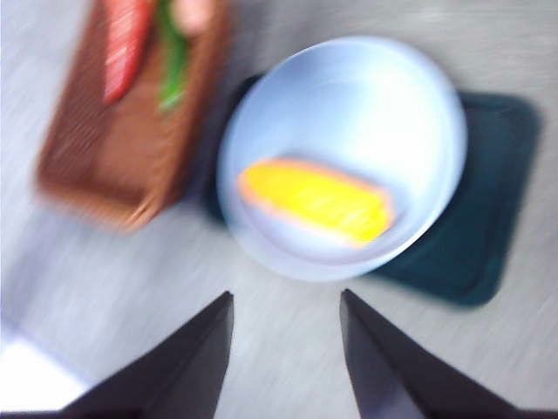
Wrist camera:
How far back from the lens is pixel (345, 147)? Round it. About 0.33m.
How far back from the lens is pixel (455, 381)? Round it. About 0.07m.
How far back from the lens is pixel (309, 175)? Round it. About 0.33m.
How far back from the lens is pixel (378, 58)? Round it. About 0.32m.
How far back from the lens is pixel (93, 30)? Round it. About 0.44m.
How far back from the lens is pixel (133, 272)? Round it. About 0.42m.
